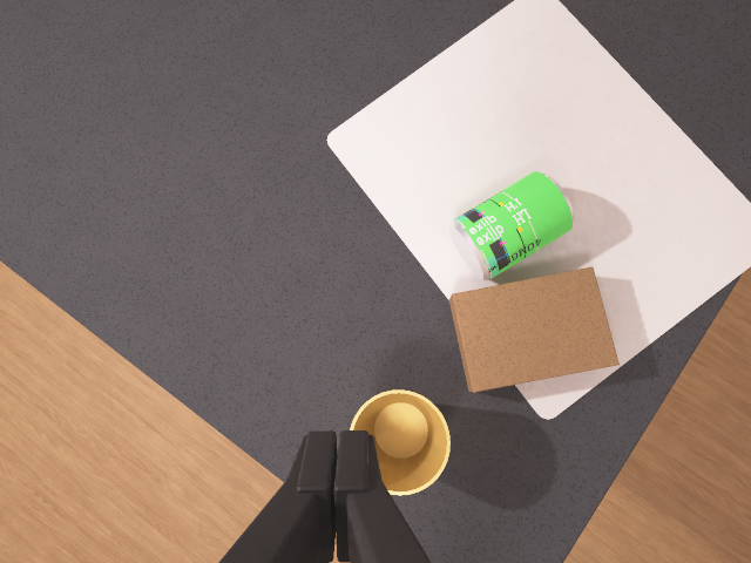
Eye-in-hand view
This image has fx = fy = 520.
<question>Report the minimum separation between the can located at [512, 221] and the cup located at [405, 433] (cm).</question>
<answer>Roughly 14.1 cm</answer>
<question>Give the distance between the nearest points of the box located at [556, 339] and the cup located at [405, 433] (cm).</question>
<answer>Roughly 4.5 cm</answer>
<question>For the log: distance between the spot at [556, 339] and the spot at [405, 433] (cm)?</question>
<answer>Roughly 18.6 cm</answer>
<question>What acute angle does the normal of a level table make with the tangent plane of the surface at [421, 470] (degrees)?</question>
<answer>Roughly 8 deg</answer>
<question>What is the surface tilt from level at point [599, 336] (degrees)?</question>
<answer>Roughly 0 deg</answer>
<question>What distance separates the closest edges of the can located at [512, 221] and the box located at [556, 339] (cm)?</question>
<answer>Roughly 0.8 cm</answer>
